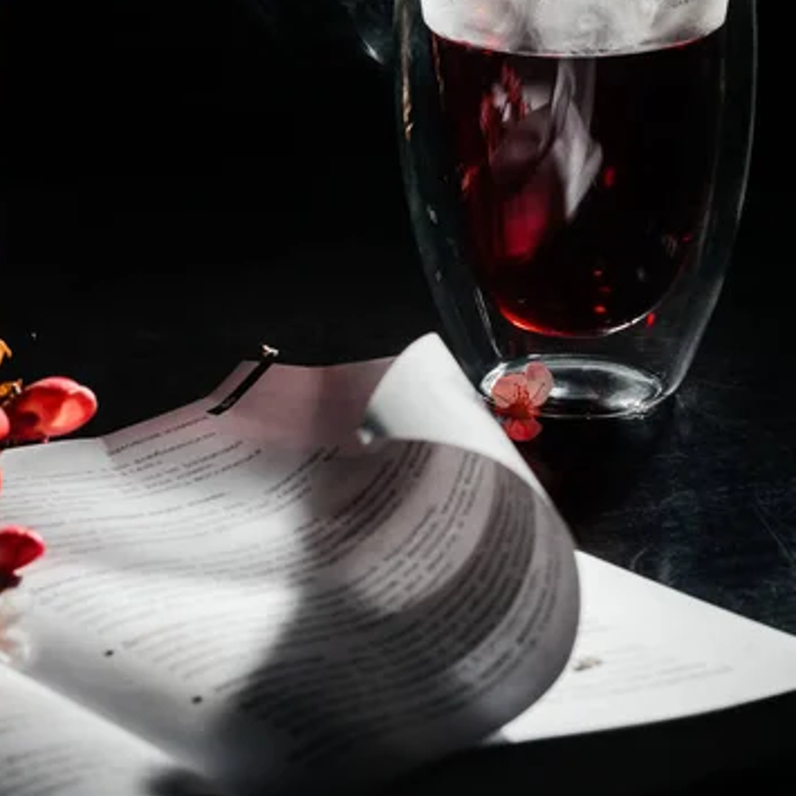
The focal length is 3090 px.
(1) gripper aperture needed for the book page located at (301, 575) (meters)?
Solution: 0.11 m.
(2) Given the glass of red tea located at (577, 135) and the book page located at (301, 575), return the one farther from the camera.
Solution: The glass of red tea.
